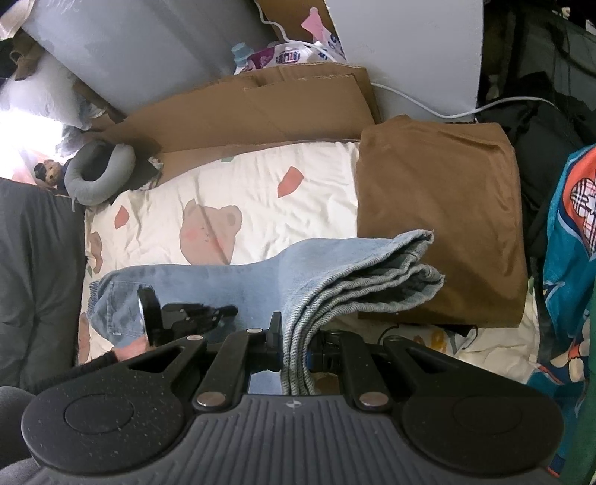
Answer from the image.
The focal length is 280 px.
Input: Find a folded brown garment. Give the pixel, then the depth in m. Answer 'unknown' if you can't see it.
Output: (439, 224), 0.357m
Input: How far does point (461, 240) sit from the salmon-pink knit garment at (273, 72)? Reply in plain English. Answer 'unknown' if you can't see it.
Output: unknown
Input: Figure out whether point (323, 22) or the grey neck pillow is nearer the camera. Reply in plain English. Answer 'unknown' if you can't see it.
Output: It looks like point (323, 22) is nearer.
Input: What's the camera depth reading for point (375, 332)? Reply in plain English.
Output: It's roughly 0.421m from the lens.
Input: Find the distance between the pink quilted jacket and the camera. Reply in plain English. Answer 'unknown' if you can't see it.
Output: unknown
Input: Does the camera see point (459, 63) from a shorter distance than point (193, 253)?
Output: yes
